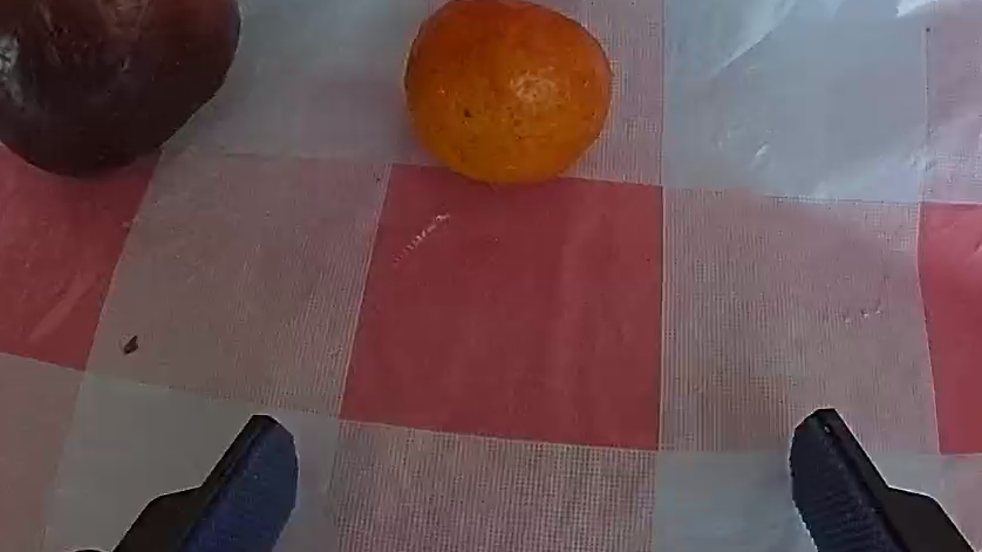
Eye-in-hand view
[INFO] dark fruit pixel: 95,22
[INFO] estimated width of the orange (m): 0.039
